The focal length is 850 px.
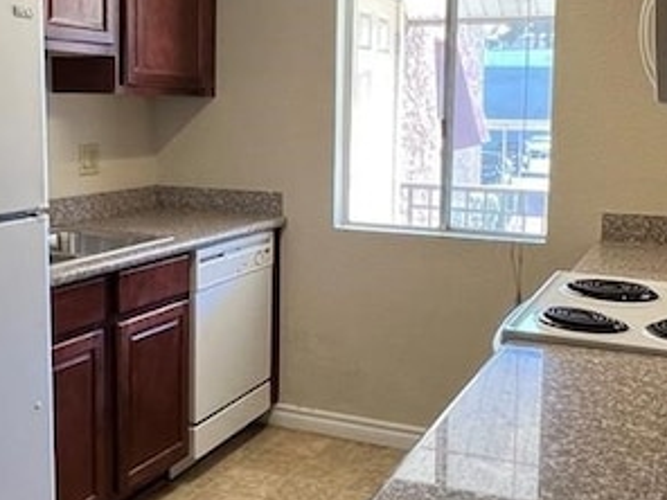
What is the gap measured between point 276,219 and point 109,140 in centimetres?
77

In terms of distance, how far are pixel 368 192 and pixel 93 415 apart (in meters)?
1.54

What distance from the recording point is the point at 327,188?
3543mm

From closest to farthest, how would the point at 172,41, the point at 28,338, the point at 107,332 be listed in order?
the point at 28,338 < the point at 107,332 < the point at 172,41

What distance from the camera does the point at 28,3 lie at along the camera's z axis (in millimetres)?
1898

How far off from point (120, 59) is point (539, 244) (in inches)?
67.5

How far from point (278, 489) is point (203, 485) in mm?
274

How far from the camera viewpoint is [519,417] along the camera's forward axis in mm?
1311

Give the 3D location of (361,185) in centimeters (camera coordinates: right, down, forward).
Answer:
(12, -28, 364)

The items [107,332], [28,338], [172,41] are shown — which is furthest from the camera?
[172,41]

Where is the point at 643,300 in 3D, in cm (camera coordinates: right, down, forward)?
(75, 12, 209)

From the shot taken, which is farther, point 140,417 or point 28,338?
point 140,417

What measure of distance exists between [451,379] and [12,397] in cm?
192

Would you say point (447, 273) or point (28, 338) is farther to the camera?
point (447, 273)

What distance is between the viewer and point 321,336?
3658 millimetres

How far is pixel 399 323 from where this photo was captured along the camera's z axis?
11.5 ft

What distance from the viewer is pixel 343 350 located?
11.9 feet

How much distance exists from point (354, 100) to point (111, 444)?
5.56 ft

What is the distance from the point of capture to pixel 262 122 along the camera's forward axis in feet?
11.8

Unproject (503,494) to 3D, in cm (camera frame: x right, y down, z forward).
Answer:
(20, 29, 105)

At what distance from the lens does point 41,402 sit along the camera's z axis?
2.07 meters

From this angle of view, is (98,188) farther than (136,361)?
Yes

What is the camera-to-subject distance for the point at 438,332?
11.3 feet
